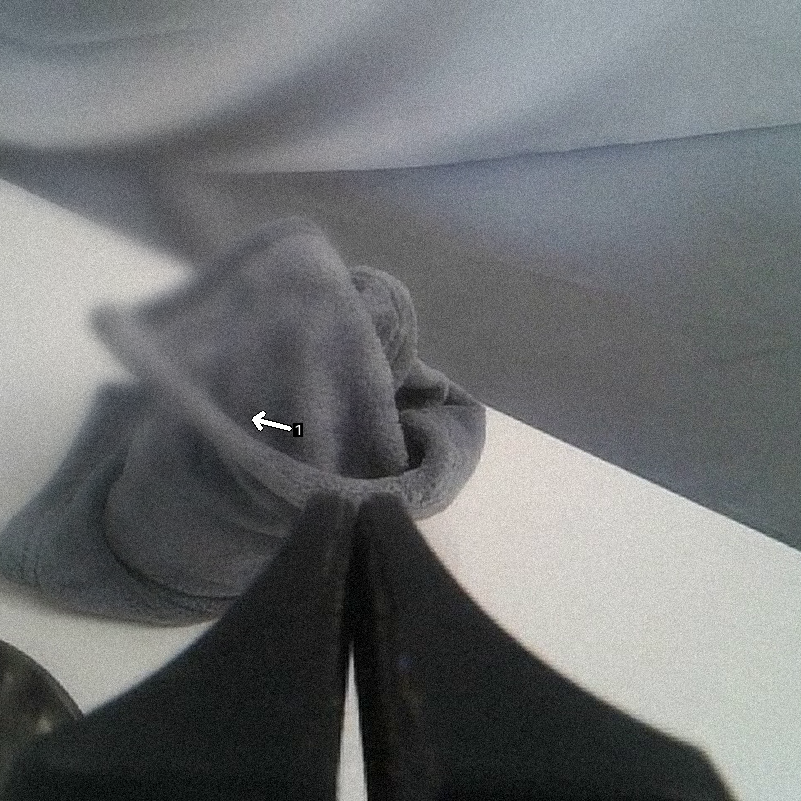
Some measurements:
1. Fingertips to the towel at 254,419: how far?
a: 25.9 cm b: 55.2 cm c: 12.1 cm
a
